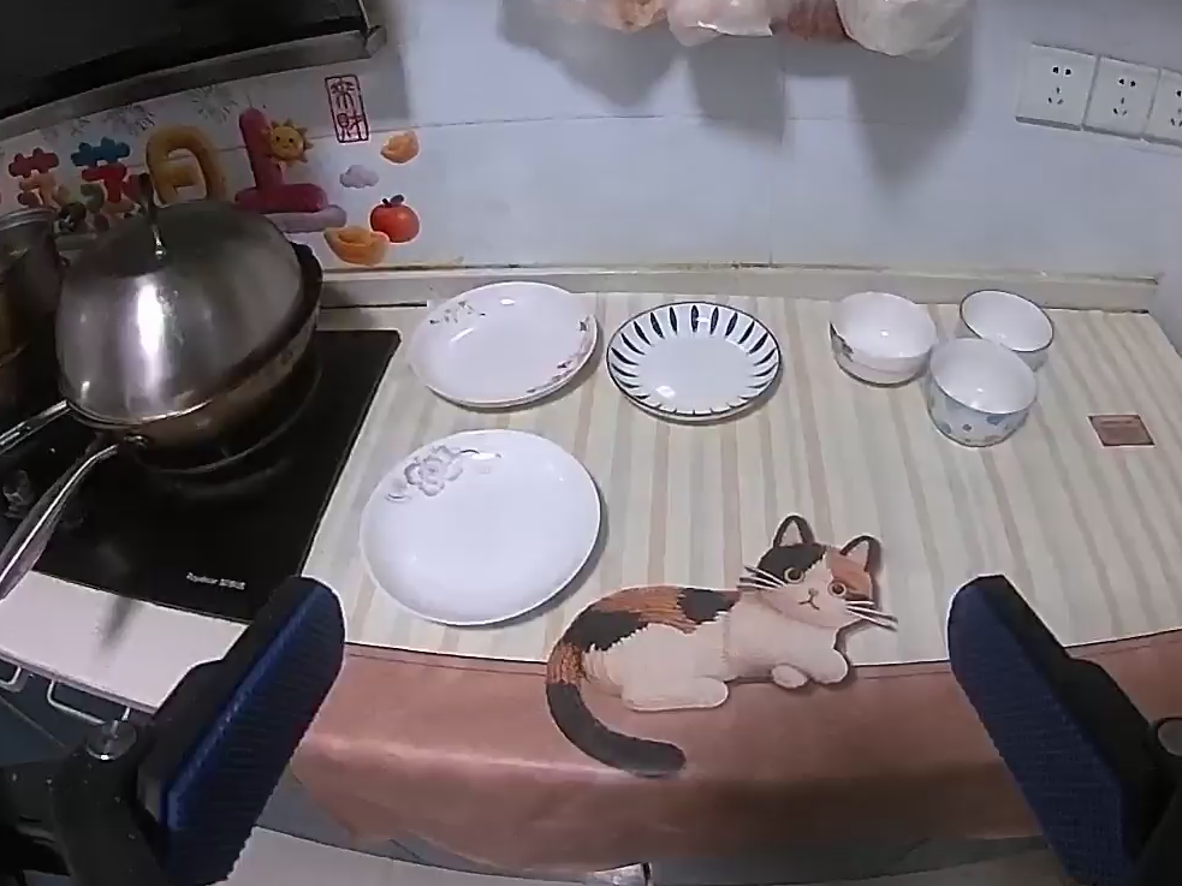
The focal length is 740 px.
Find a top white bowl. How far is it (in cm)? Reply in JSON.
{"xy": [1015, 322], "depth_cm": 76.4}
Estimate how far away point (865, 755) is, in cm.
46.1
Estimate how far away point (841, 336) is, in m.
0.757
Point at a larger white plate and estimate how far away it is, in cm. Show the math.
Position in the image: (481, 523)
Edge pixels: (370, 571), (593, 482)
Span in pixels = √((593 - 370)² + (571 - 482)²) = 240 px
Real span ≈ 21.2 cm
Distance = focal length × real span / span in pixels = 740 × 21.2 / 240 = 65.4 cm
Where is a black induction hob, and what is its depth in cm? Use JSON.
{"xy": [141, 539], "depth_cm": 58.7}
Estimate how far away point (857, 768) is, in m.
0.454
